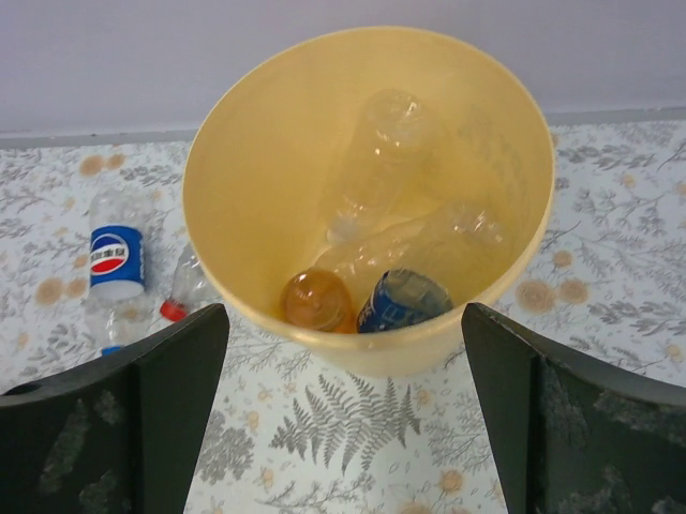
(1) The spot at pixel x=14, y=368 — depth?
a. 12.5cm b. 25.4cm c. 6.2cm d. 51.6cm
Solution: d
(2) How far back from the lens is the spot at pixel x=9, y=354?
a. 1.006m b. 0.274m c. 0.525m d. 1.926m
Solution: c
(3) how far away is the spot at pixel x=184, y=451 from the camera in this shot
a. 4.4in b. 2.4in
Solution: a
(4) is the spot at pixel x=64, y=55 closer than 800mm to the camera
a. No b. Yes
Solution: b
